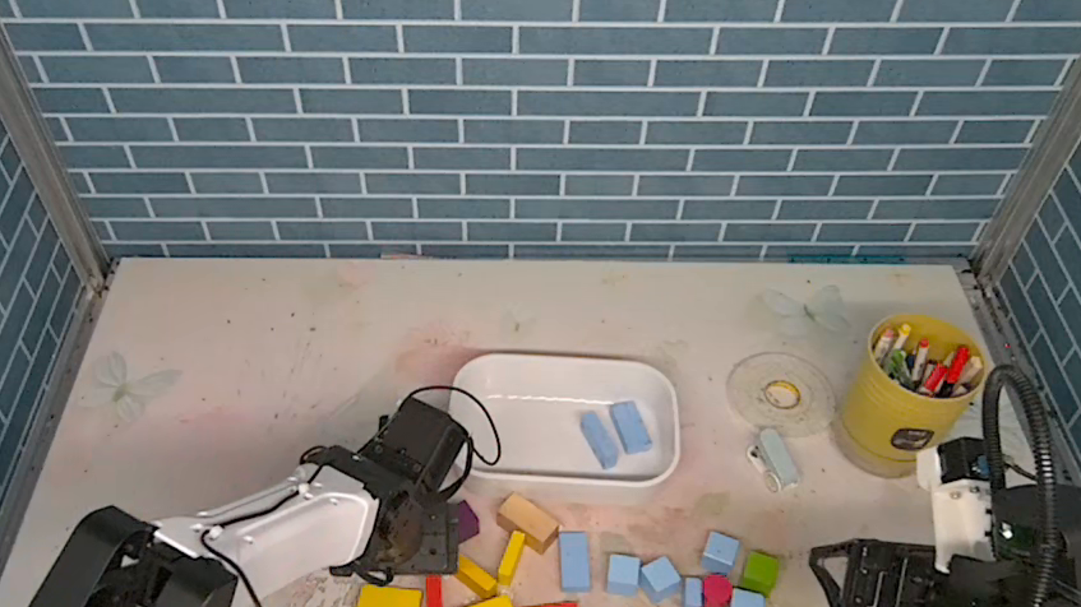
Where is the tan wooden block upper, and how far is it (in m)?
(520, 514), 0.975 m
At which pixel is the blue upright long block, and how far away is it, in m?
(573, 546), 0.966 m
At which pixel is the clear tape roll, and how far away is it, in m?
(781, 393), 1.110 m
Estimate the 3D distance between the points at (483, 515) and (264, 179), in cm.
51.0
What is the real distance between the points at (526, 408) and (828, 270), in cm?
48.5
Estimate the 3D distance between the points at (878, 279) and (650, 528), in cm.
50.5
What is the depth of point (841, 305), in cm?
120.4
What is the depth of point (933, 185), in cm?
118.3
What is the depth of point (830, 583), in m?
0.692
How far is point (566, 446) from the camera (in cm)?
105.0
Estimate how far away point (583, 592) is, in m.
0.940
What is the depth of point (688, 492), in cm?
101.3
